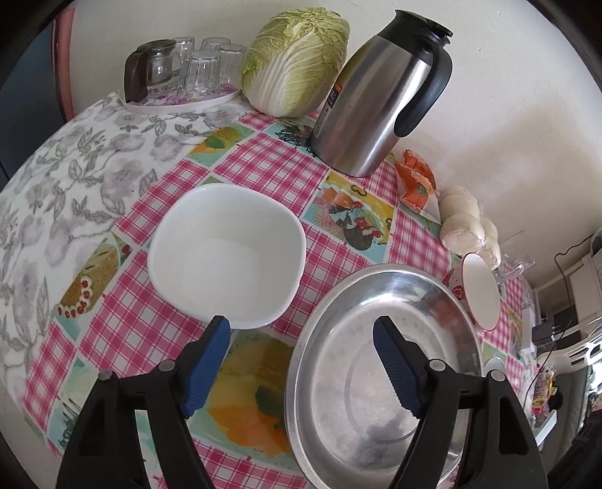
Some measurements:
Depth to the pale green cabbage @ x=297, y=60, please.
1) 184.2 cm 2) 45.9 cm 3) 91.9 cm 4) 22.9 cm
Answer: 4
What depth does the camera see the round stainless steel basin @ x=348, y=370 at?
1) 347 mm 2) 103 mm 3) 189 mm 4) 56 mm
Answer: 3
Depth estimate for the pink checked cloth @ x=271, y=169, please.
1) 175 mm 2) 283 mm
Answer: 2
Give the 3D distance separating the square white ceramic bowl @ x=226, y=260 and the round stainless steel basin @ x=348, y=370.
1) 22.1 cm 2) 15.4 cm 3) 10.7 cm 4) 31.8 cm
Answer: 2
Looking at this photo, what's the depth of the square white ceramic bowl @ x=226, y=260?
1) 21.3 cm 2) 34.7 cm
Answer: 1
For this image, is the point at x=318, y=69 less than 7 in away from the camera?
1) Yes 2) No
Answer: 2
